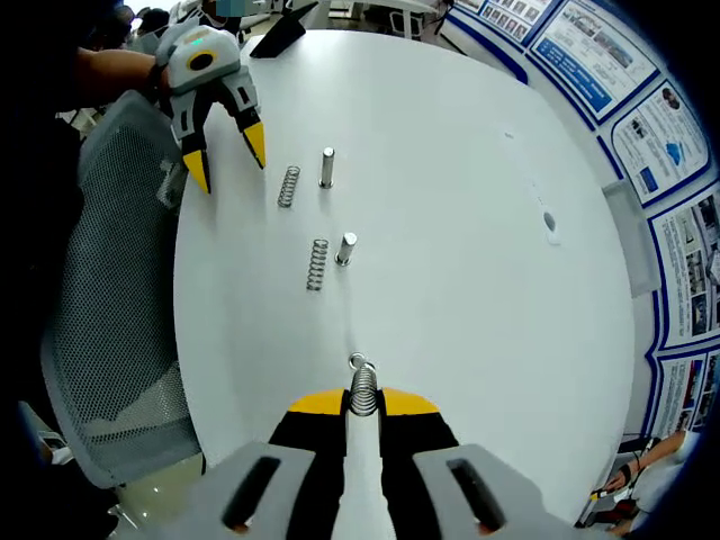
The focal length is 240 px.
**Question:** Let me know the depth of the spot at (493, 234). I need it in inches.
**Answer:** 11.7

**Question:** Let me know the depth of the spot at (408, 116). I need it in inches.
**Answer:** 12.8

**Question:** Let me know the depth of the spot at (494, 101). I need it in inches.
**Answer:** 16.4

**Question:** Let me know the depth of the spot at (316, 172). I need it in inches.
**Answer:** 10.5

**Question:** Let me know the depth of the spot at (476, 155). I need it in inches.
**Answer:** 13.1

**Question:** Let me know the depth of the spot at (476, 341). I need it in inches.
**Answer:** 10.1

